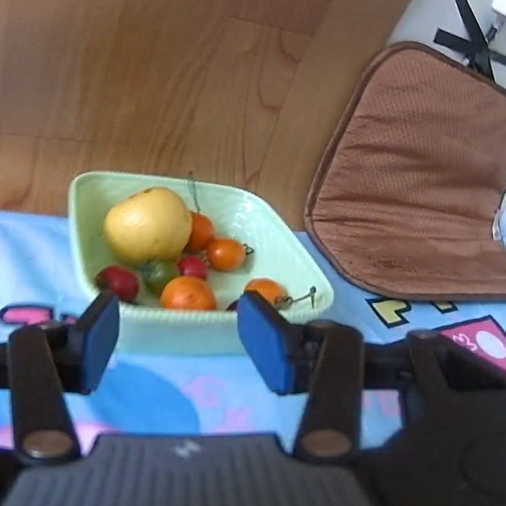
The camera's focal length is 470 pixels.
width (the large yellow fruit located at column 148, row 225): 6.6 cm
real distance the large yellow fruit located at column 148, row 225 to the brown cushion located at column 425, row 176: 39.3 cm
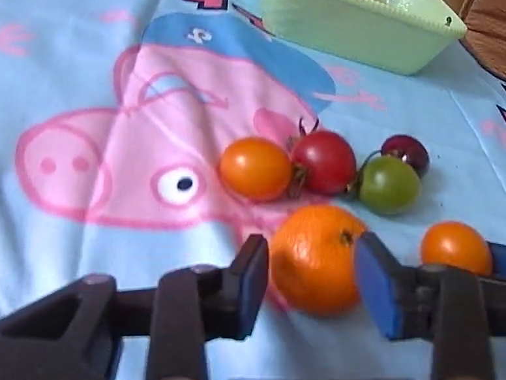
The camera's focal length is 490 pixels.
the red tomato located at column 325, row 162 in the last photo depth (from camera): 22.4 cm
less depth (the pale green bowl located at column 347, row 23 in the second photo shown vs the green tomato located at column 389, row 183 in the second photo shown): the green tomato
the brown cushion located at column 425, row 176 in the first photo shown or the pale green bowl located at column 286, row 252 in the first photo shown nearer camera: the pale green bowl
